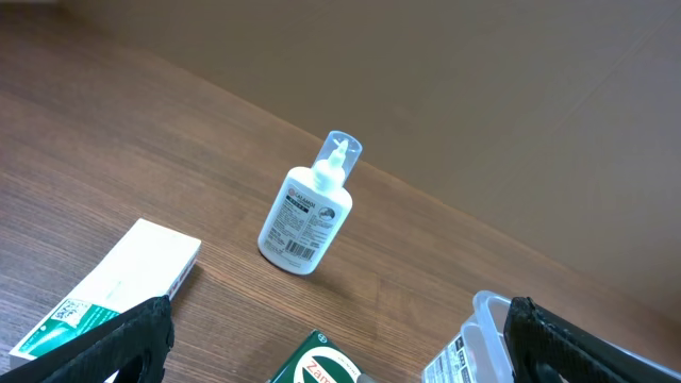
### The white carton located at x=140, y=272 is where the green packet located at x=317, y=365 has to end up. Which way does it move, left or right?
Left.

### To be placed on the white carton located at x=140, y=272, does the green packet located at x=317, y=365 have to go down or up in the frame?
Up.

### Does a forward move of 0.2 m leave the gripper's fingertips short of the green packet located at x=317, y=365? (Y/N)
N.

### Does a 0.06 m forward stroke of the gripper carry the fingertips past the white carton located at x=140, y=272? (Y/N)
N.

